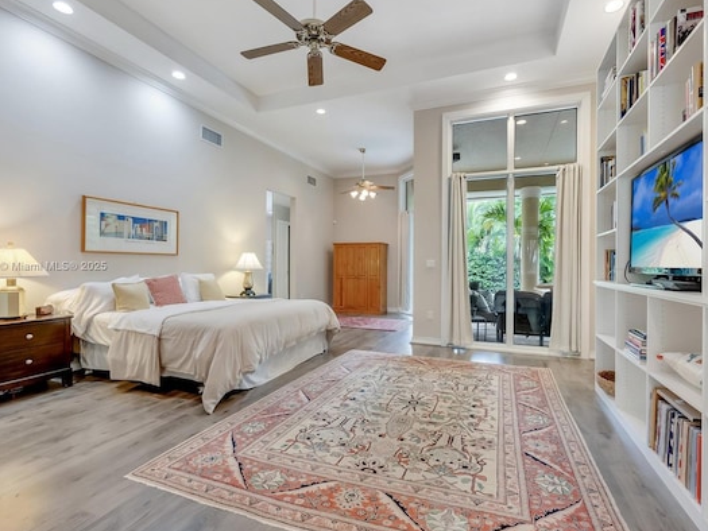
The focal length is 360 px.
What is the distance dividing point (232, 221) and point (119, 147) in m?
1.87

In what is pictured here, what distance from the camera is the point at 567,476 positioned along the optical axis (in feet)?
5.78

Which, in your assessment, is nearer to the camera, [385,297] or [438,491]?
[438,491]

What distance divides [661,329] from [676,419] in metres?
0.48

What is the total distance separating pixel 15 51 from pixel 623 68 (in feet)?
15.9

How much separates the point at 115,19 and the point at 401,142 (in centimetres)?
433

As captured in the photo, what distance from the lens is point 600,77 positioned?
3.13 m

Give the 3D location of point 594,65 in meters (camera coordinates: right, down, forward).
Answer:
(2.59, -2.15, 3.82)

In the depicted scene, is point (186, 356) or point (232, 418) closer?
point (232, 418)

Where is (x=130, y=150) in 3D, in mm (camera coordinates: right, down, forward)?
(-2507, -1293, 4153)

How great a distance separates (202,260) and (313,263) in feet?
9.91

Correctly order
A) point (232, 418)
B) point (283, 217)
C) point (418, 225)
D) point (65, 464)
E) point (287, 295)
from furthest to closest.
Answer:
point (283, 217), point (287, 295), point (418, 225), point (232, 418), point (65, 464)

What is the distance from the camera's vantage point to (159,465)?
6.24 ft

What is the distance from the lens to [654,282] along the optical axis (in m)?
1.98

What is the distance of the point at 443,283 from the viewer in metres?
4.77

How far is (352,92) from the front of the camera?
4590 millimetres

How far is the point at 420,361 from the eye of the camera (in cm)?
388

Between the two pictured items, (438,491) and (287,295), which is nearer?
(438,491)

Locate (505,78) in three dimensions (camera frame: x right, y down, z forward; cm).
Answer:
(175, -215, 413)

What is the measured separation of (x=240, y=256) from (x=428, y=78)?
366 centimetres

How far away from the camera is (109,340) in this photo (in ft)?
11.0

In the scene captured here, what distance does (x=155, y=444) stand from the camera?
215cm

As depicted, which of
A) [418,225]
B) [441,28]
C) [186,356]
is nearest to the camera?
[186,356]
